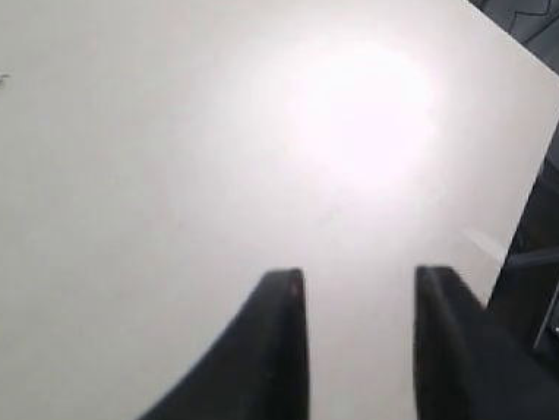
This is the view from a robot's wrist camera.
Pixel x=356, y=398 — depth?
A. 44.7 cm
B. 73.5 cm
A. 44.7 cm
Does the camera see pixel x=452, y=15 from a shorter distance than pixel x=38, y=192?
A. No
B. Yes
A. No
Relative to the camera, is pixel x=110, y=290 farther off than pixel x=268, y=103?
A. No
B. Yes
A. No
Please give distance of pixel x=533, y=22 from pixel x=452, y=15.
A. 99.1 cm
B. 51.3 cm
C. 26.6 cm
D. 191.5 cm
A. 99.1 cm
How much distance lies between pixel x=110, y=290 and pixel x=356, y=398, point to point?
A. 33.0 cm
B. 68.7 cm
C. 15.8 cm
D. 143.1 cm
C. 15.8 cm
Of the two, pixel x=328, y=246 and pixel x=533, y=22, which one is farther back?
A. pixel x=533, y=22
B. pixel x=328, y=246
A. pixel x=533, y=22
